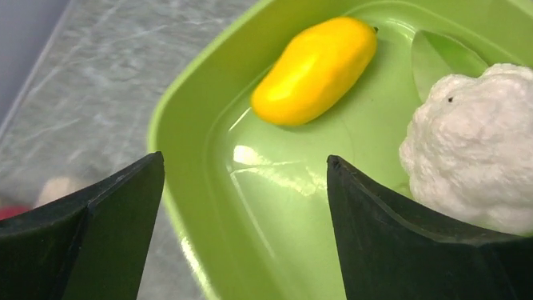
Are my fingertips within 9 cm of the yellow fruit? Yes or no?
no
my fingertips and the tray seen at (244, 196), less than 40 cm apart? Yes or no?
yes
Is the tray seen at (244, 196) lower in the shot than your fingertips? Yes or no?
yes
